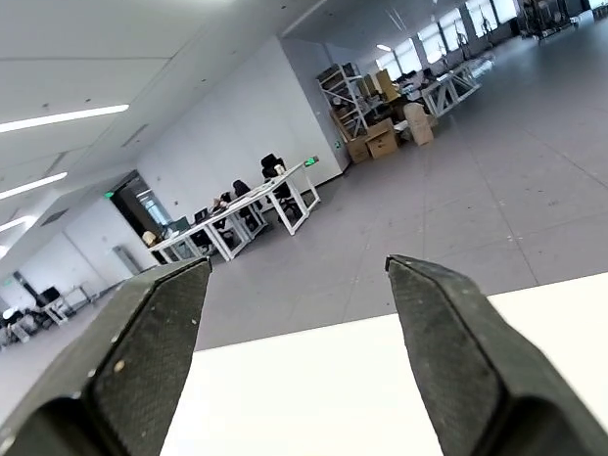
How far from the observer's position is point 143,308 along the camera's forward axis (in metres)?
0.064

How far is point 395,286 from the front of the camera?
9.5 cm

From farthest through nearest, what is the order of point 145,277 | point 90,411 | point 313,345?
point 313,345 → point 145,277 → point 90,411

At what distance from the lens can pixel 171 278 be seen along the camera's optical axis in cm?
7.7

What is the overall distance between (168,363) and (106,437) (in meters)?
0.020

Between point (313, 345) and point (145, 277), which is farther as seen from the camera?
point (313, 345)

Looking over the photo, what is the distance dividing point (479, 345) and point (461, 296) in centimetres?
1.4

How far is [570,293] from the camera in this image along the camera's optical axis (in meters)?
0.354

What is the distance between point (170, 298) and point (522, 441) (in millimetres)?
78

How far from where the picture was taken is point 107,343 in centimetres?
5.6

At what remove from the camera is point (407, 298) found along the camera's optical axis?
0.087m

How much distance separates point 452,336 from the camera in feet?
0.204

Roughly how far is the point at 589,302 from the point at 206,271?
0.430 metres

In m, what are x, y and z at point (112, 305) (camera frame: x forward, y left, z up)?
(0.064, 0.042, -0.017)

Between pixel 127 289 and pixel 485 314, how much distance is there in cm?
8.0

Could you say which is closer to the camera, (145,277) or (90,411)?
(90,411)

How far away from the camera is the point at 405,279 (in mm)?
87

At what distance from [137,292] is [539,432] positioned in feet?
0.269

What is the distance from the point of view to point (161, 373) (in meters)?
0.067

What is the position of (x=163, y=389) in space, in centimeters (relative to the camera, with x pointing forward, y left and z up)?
(6.8, 3.3, -3.8)

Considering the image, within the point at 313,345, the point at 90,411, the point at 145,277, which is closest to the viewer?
the point at 90,411

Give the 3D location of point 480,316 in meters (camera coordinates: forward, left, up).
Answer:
(0.061, -0.037, -0.018)
